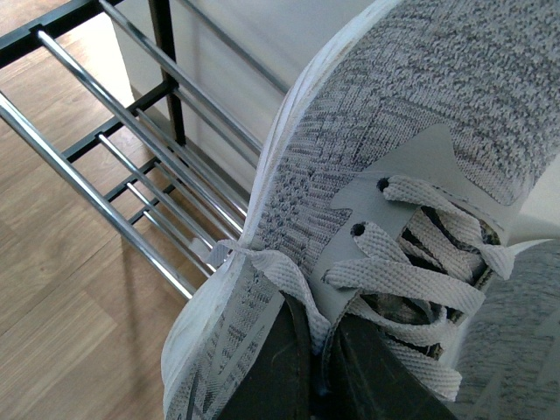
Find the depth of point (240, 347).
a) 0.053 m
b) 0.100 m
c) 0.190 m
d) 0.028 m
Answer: b) 0.100 m
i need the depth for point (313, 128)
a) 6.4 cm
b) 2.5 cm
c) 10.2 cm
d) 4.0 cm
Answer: c) 10.2 cm
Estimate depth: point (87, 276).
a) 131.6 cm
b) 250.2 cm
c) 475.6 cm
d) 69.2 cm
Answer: d) 69.2 cm
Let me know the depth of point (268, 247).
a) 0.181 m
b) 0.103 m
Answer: b) 0.103 m
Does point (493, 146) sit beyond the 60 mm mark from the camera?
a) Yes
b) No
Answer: a) Yes
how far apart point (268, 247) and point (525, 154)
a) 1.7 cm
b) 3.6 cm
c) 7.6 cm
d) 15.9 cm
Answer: c) 7.6 cm
